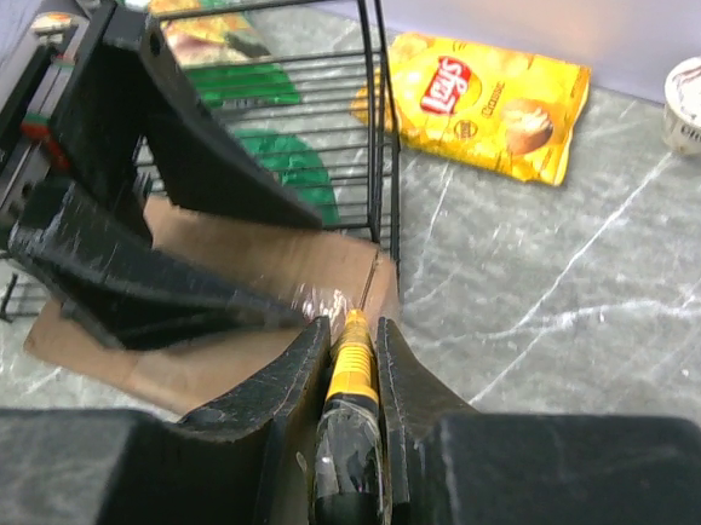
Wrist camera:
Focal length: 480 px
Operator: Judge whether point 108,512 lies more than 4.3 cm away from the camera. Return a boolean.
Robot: False
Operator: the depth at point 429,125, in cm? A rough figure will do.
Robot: 51 cm from the camera.
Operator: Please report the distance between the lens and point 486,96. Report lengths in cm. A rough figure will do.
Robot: It's about 51 cm away.
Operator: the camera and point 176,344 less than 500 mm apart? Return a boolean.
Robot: True
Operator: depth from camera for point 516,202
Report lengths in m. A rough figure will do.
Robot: 0.48 m.
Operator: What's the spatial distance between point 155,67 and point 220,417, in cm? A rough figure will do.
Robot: Roughly 15 cm.
